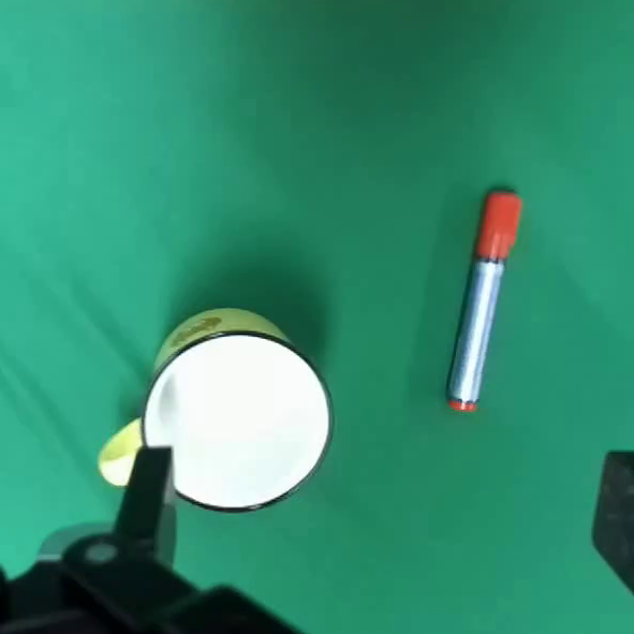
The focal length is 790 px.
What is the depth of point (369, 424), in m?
0.49
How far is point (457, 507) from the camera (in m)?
0.52
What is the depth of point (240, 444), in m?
0.42
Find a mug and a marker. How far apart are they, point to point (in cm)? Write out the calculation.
Mug: at (236, 401), depth ≈ 45.1 cm
Marker: at (503, 203), depth ≈ 44.5 cm
Offset in the image plane ≈ 18.8 cm
Depth offset = 45.1 − 44.5 = 0.6 cm
Straight-line distance = √(offset in the image plane² + depth offset²) = √(18.8² + 0.6²) = 18.8 cm
